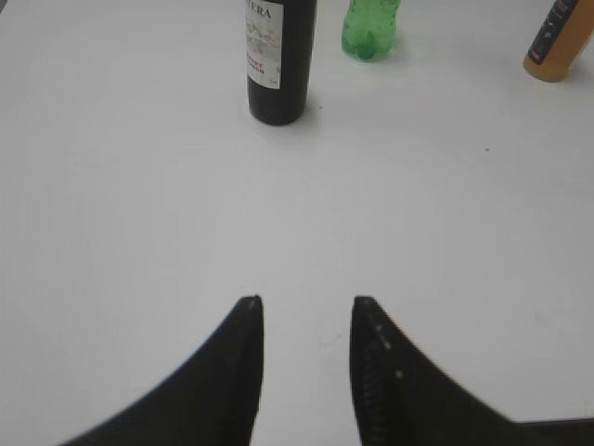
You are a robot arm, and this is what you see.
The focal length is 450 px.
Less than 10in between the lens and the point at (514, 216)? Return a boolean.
false
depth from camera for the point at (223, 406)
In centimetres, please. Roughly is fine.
The point at (223, 406) lies at roughly 7cm from the camera.
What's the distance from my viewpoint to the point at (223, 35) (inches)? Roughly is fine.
In camera coordinates, the point at (223, 35) has a depth of 22in.
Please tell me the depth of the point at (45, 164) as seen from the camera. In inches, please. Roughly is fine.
From where the picture was taken, the point at (45, 164) is about 16in away.
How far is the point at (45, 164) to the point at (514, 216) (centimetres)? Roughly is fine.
distance from the point at (45, 164) to the point at (514, 216) is roughly 42cm
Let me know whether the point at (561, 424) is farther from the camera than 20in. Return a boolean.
false
